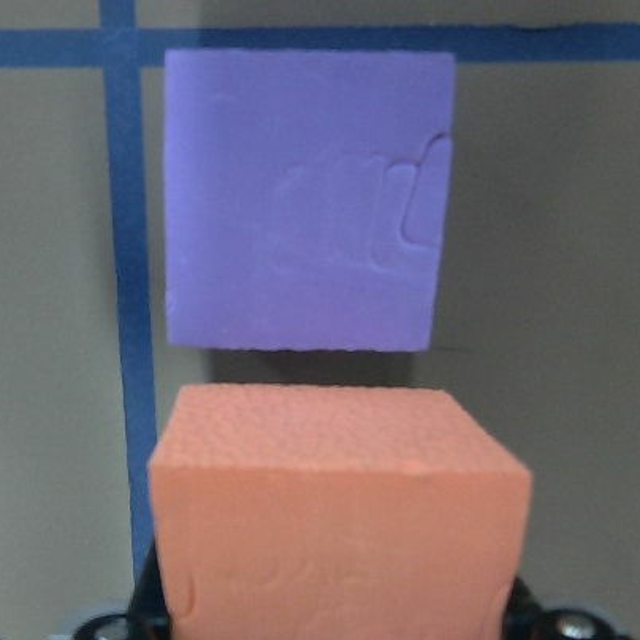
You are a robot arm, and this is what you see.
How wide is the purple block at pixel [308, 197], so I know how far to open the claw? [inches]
roughly 2.2 in

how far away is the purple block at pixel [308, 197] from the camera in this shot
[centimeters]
roughly 14.9 cm

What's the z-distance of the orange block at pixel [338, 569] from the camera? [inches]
roughly 4.6 in

